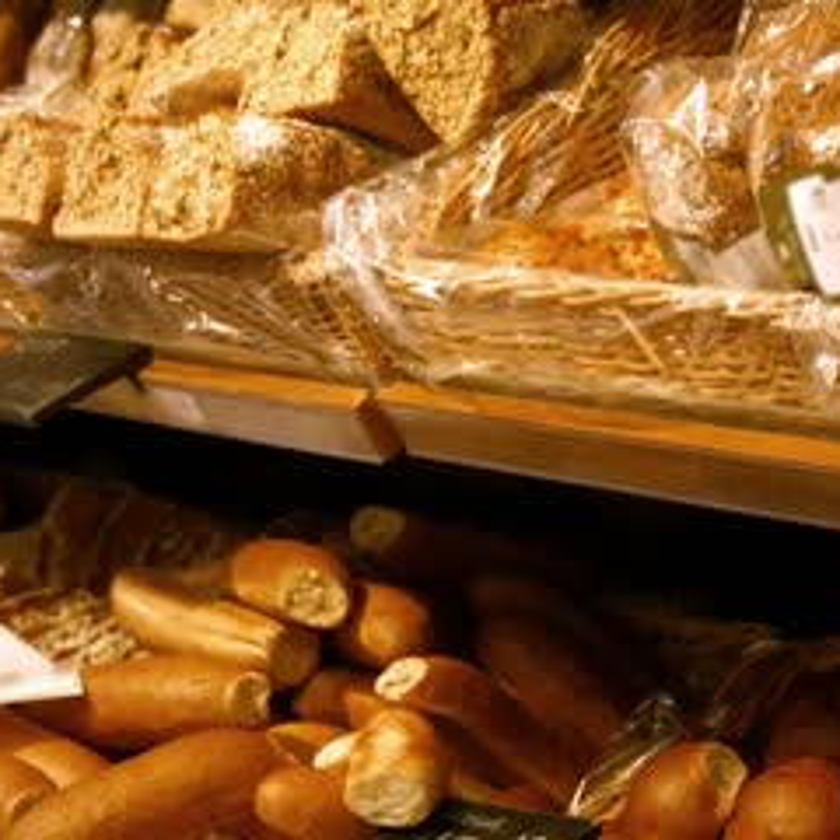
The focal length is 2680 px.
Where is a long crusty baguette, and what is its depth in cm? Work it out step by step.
Position in the image: (159, 701)
Edges: (26, 712), (271, 691)
Span in the image = √((271 − 26)² + (712 − 691)²) = 246 px
Real span ≈ 20.7 cm
Depth = focal length × real span / span in the image = 2680 × 20.7 / 246 = 225.5 cm
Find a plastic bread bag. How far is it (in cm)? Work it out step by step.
Position in the image: (698, 173)
Edges: (670, 64), (729, 285)
Span in the image = √((729 − 670)² + (285 − 64)²) = 229 px
Real span ≈ 15.8 cm
Depth = focal length × real span / span in the image = 2680 × 15.8 / 229 = 184.9 cm
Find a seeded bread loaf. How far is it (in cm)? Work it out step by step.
Position in the image: (467, 33)
Edges: (355, 8), (575, 54)
Span in the image = √((575 − 355)² + (54 − 8)²) = 225 px
Real span ≈ 17.1 cm
Depth = focal length × real span / span in the image = 2680 × 17.1 / 225 = 203.7 cm
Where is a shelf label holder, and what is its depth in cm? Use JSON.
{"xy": [40, 376], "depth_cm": 222.7}
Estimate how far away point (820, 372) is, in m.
1.700
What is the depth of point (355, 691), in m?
2.191
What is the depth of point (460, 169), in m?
2.011
